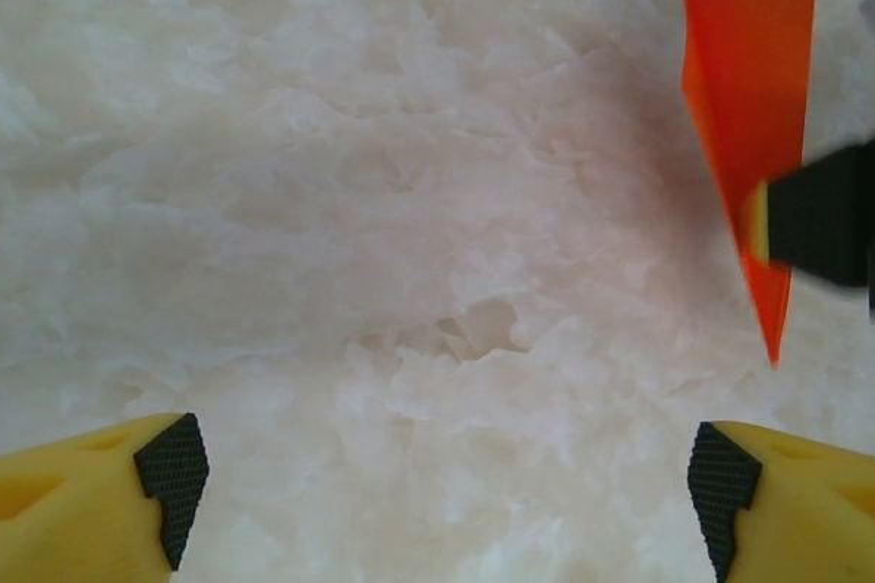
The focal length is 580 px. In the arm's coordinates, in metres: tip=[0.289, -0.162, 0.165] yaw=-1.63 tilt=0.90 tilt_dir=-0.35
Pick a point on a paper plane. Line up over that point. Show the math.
Paper plane: at (754, 85)
Going straight down, the gripper lands at: (316, 461)
Error right in the picture ≈ 0.182 m
Error up in the picture ≈ 0.170 m
Picture right, in the arm's axes = (cos(yaw), sin(yaw)) = (cos(-1.63), sin(-1.63)) = (-0.059, -0.998)
Picture up, in the arm's axes = (-sin(yaw), cos(yaw)) = (0.998, -0.059)
Move = error right * picture right + error up * picture up = 0.182 * (-0.059, -0.998) + 0.170 * (0.998, -0.059) = (0.159, -0.192) m
New position = tip + move = (0.289, -0.162) + (0.159, -0.192) = (0.448, -0.354) m
Length of the move = sqrt(0.159^2 + (-0.192)^2) = 0.249 m
Lined up to begin with (within 0.02 m)? 0.249 >= 0.02, so no
